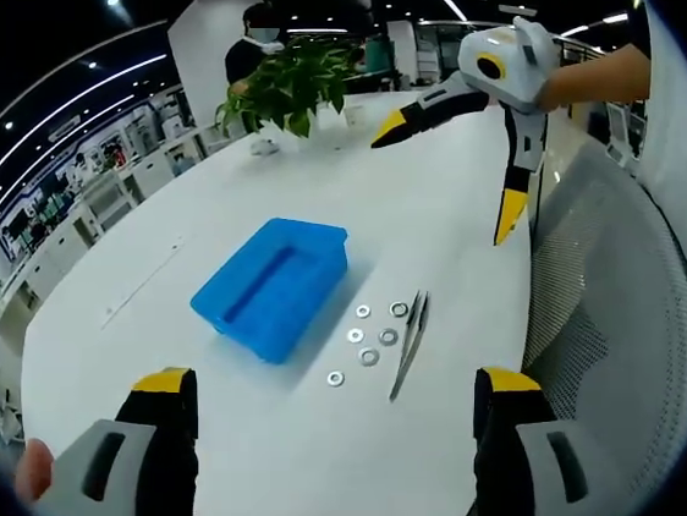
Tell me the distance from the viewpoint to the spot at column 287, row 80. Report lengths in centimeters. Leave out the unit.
49.6
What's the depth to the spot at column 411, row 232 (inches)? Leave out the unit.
14.0
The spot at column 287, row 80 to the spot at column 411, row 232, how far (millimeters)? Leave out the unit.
470
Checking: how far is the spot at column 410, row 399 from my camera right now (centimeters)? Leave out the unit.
19.4
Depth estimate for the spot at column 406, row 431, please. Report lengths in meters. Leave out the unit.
0.173
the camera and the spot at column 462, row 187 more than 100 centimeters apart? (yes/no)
No.
